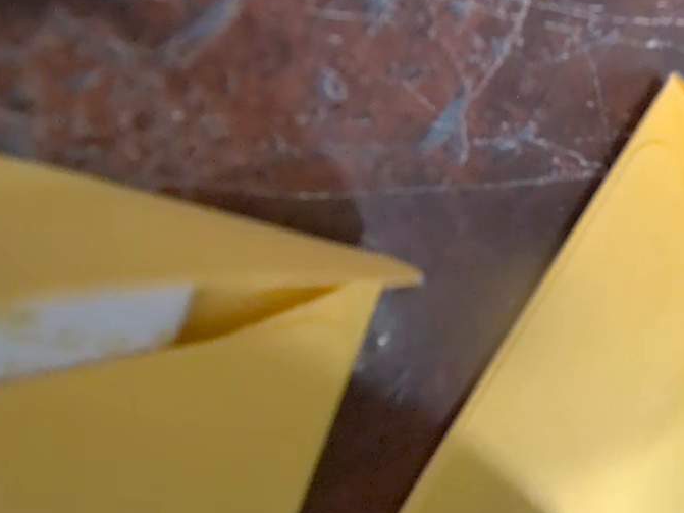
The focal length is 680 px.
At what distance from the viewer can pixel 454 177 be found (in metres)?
0.07

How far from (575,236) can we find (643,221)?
1.0 centimetres

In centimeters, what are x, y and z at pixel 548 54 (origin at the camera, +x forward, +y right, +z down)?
(7.1, 2.2, -2.1)

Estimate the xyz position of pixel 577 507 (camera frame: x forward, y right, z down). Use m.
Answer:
(0.094, 0.033, 0.033)

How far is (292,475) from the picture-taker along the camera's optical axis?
73mm

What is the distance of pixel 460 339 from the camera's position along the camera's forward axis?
7.9 centimetres

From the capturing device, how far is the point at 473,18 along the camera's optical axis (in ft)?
0.22

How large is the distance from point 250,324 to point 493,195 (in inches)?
1.11

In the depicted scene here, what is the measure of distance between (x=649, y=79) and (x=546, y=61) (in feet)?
0.05

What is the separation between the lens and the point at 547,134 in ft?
0.24

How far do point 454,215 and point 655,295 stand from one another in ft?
0.11

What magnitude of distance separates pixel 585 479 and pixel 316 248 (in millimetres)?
53

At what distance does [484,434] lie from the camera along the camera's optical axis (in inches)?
3.32

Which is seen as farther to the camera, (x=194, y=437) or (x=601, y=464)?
(x=601, y=464)

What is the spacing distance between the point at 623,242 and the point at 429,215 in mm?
27

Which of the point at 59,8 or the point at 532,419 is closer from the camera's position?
the point at 59,8

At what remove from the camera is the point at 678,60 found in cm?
7.7

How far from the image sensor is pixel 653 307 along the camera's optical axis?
8.7cm

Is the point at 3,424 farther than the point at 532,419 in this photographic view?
No

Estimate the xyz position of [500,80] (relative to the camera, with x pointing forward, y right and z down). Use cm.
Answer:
(7.0, 1.7, -1.7)

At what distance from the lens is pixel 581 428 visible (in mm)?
89
